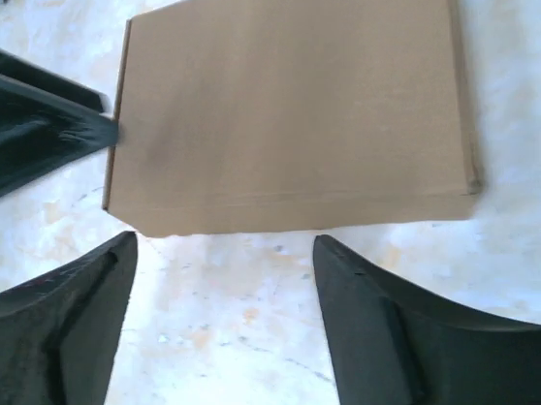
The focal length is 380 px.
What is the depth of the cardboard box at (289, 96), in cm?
27.6
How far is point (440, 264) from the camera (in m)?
0.246
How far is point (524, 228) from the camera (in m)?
0.230
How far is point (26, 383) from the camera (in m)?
0.070
